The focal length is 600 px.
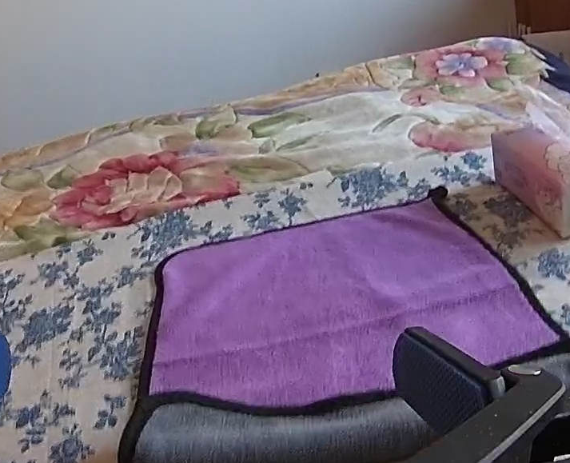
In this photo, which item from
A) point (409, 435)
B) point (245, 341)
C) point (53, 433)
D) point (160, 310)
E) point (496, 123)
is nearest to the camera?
point (409, 435)

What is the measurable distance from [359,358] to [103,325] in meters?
0.217

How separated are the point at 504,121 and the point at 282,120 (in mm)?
356

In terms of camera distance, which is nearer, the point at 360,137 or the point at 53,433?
the point at 53,433

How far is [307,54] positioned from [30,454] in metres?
1.612

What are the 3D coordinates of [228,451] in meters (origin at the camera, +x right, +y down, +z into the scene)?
(-0.028, 0.117, 0.302)

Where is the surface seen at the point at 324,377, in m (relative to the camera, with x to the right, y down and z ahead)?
(0.027, 0.093, 0.373)

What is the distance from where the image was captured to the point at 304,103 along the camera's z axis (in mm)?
993

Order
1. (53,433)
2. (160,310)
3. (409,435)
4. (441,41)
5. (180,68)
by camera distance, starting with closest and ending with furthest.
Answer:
1. (409,435)
2. (53,433)
3. (160,310)
4. (180,68)
5. (441,41)

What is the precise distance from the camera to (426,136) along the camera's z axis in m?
0.809

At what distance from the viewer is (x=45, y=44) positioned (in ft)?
5.206

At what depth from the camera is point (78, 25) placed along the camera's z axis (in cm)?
158.7

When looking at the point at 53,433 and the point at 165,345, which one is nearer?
the point at 53,433

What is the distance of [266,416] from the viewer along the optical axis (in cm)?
33.4

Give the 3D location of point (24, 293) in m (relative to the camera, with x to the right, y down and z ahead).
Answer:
(-0.254, 0.063, 0.545)

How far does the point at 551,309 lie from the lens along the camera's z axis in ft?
1.324

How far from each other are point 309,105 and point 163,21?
2.827ft

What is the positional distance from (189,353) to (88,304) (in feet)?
0.473

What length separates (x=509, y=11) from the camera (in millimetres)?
1853

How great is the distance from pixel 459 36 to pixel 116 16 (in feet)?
3.622

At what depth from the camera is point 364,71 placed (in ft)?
3.512

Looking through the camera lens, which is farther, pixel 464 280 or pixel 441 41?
pixel 441 41

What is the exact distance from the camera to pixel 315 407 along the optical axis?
13.26 inches
